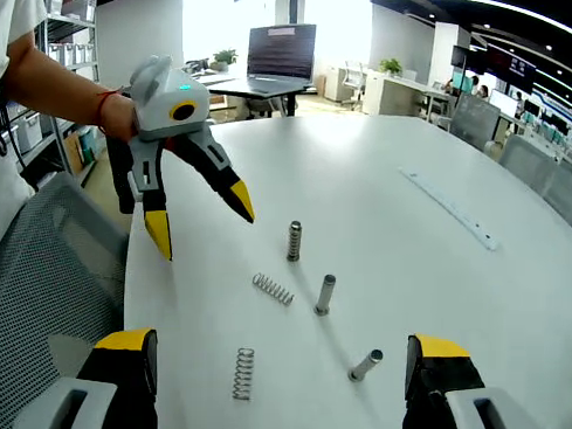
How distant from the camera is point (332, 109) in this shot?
3.86 meters

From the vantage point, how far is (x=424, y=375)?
0.288ft

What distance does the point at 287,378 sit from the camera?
19.5 centimetres

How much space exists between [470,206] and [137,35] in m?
4.48

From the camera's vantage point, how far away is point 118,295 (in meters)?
0.27

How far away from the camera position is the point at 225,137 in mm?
652

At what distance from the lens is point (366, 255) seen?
12.83 inches

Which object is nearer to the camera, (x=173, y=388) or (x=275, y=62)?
(x=173, y=388)

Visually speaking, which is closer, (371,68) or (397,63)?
(397,63)

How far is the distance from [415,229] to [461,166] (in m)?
0.44

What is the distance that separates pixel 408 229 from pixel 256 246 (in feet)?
0.81

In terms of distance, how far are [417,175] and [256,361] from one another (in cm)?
52.0

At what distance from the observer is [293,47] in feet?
2.56

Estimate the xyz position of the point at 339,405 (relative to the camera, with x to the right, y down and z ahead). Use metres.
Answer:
(0.051, 0.173, 0.172)

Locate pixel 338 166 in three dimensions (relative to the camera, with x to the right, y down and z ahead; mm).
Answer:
(116, -105, 531)

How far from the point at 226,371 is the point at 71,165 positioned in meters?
2.43

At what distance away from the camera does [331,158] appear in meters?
0.56

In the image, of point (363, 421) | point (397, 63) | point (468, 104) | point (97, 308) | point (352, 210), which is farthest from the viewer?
point (397, 63)

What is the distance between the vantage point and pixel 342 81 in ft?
13.17

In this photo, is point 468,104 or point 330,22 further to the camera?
point 330,22

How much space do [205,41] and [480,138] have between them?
408.2cm

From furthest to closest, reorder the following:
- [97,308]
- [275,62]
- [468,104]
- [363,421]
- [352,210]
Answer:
[468,104] > [275,62] > [352,210] > [97,308] > [363,421]

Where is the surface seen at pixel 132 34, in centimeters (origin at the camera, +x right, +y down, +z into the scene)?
(-237.3, -287.6, 255.8)
